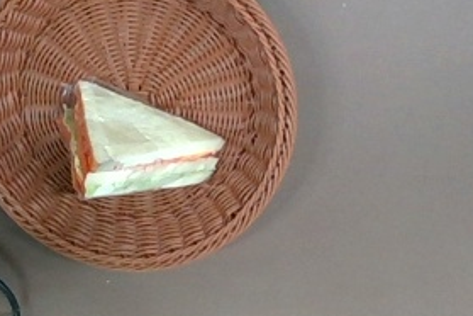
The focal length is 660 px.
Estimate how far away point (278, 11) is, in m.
0.61
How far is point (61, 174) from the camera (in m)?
0.63
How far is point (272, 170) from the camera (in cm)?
58.5
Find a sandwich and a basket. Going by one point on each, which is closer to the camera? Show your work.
Sandwich: at (138, 145), depth ≈ 53.6 cm
Basket: at (183, 22), depth ≈ 59.5 cm
Depths: 53.6 < 59.5
Closer to the camera: sandwich
